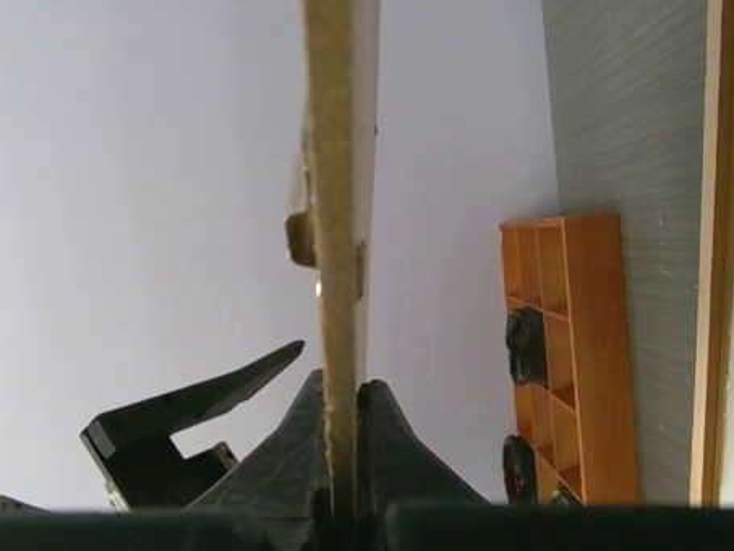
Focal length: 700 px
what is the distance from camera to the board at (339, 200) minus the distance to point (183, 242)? -76.9 centimetres
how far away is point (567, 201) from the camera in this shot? 73.0 centimetres
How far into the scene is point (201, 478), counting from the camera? 39.1 centimetres
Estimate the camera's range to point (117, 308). 84.2 centimetres
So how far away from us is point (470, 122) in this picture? 84.3 centimetres
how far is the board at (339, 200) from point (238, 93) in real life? 80.1 centimetres
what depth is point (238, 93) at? 83.0 centimetres
